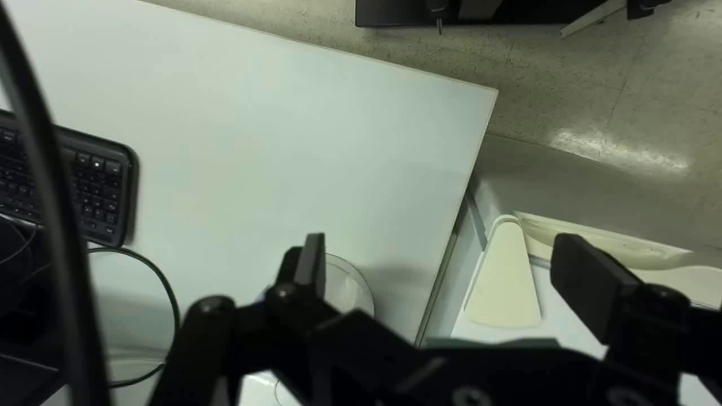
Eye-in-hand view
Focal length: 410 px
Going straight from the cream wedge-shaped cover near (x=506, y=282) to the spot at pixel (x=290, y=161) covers 0.324 m.
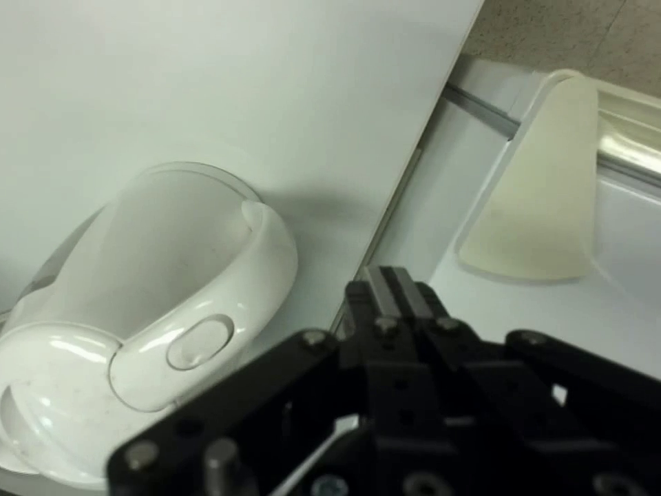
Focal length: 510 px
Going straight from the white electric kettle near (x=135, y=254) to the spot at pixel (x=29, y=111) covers 0.242 m.
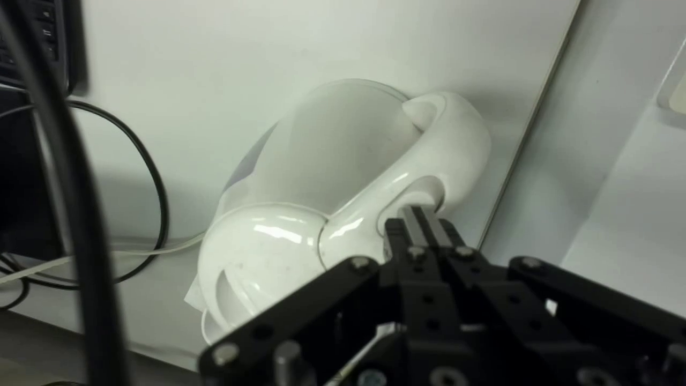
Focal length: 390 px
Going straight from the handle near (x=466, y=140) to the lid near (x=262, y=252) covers 0.109 m.
